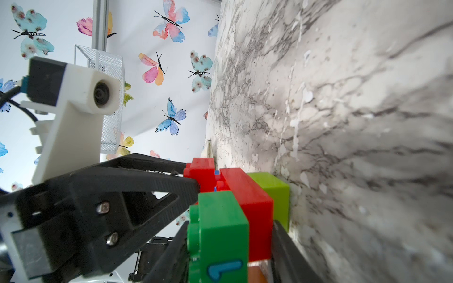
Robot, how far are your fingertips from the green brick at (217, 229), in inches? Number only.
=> 1.5
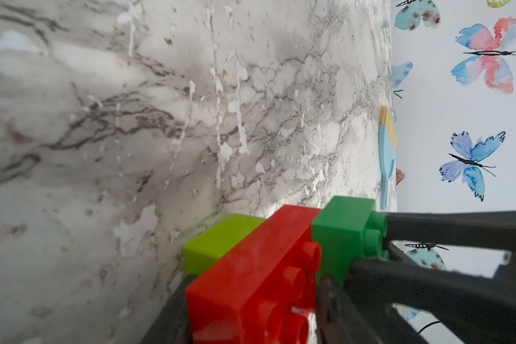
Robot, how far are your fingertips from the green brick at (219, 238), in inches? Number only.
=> 0.8
